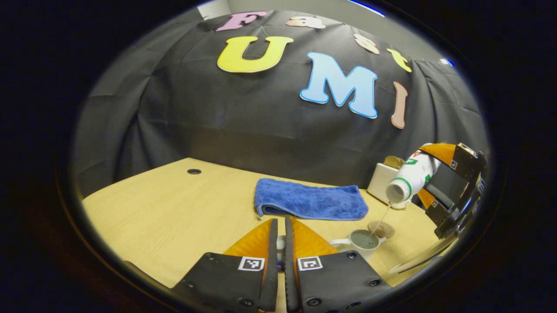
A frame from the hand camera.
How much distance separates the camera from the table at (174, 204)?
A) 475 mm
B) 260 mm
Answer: B
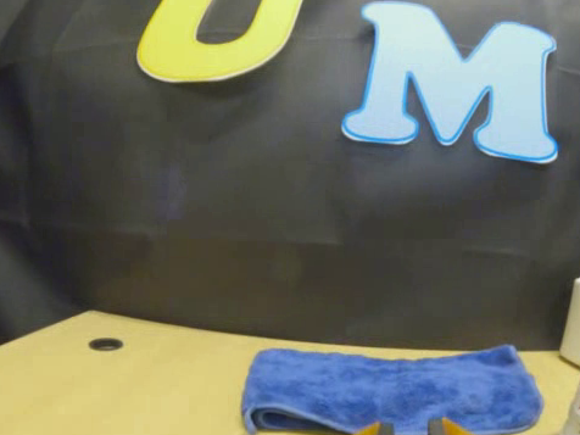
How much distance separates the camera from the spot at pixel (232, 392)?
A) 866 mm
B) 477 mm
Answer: B
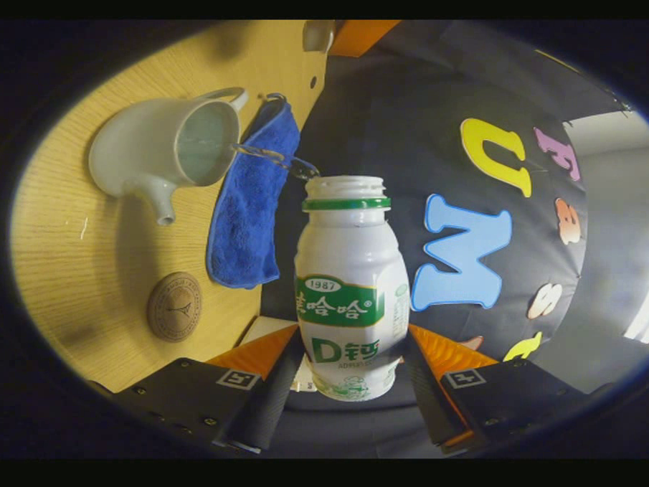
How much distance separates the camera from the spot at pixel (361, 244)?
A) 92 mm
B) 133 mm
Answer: A
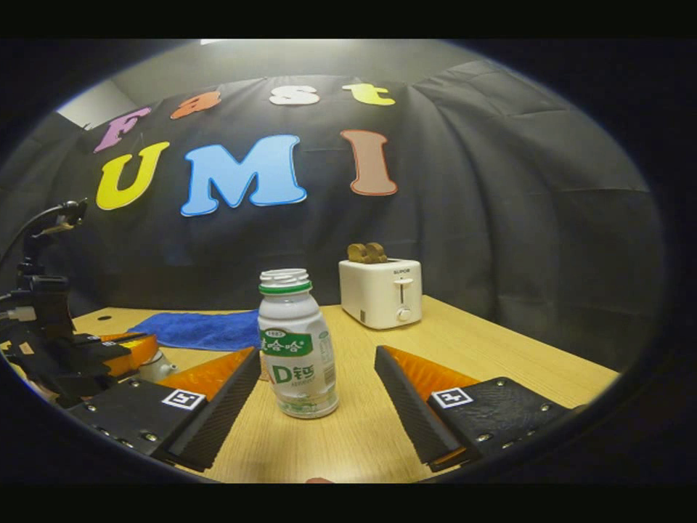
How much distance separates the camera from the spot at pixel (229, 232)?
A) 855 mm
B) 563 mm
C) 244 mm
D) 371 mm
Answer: B
